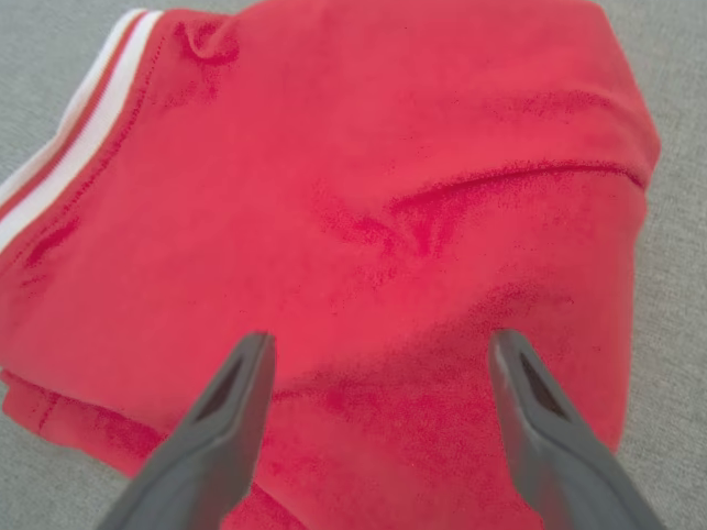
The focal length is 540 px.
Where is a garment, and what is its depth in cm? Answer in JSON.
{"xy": [376, 214], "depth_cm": 15.1}
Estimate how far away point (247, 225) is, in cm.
16.4
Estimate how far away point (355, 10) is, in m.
0.149
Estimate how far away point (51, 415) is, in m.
0.191
